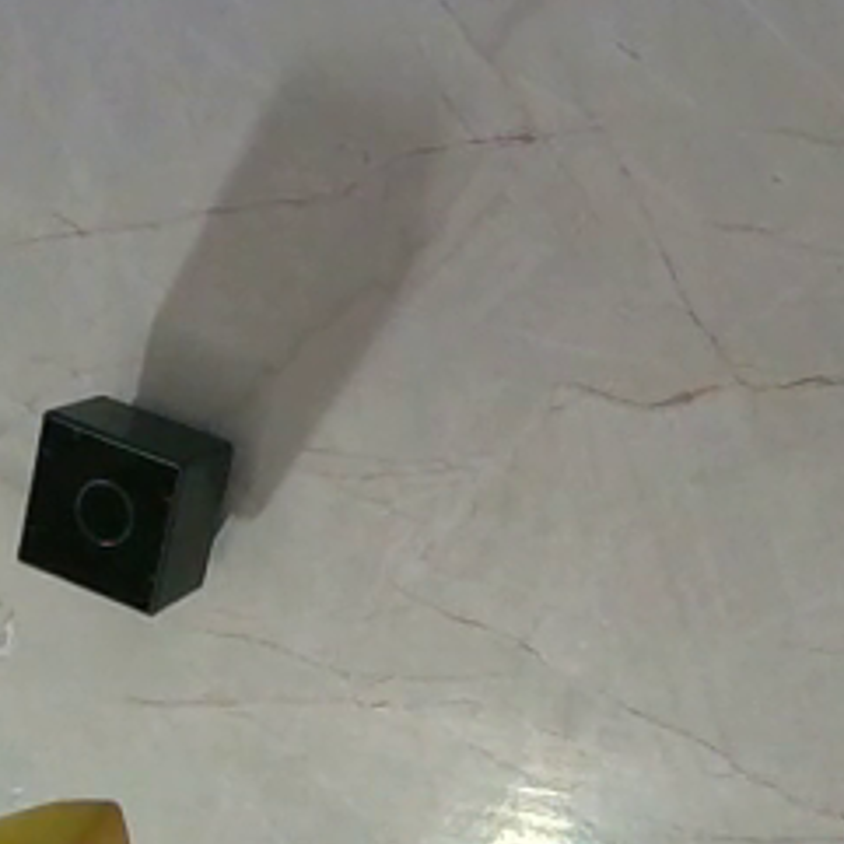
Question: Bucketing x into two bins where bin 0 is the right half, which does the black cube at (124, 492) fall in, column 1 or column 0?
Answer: column 1

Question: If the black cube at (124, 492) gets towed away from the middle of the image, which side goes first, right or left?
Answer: left

